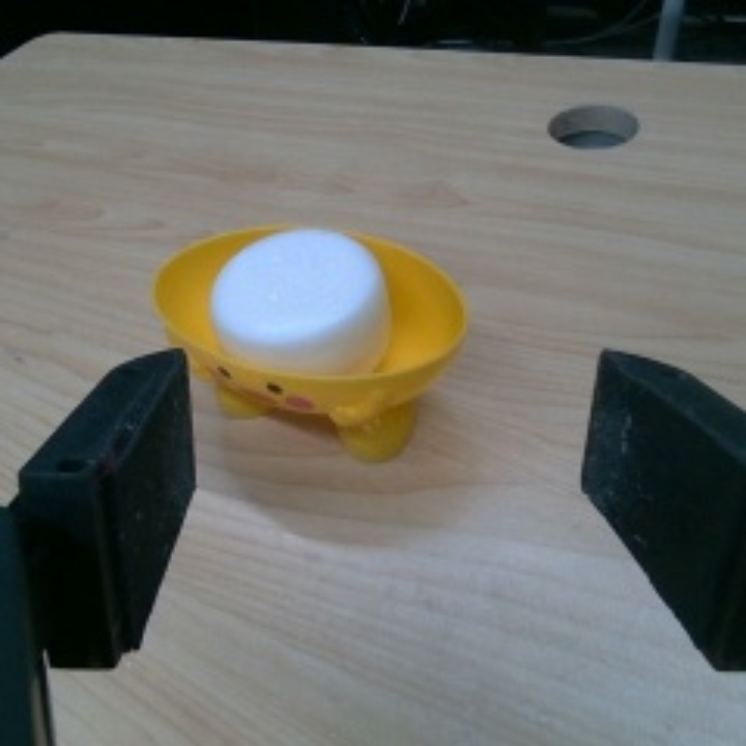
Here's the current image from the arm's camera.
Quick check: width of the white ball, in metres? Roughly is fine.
0.06 m
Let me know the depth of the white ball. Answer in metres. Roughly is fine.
0.23 m
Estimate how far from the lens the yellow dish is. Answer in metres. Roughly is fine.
0.22 m
